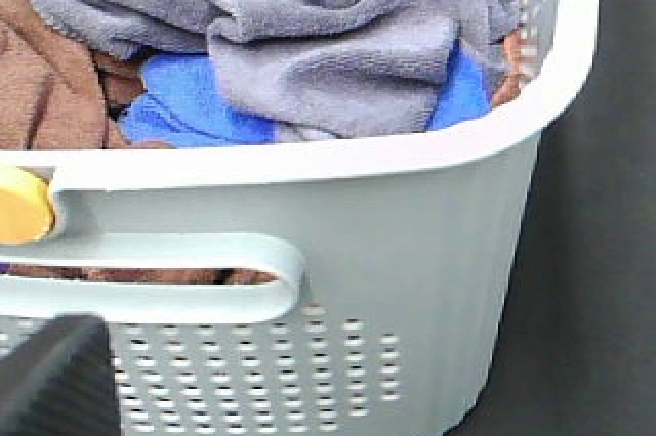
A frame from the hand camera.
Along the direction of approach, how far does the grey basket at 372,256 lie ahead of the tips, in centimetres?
Around 12.3 centimetres forward.
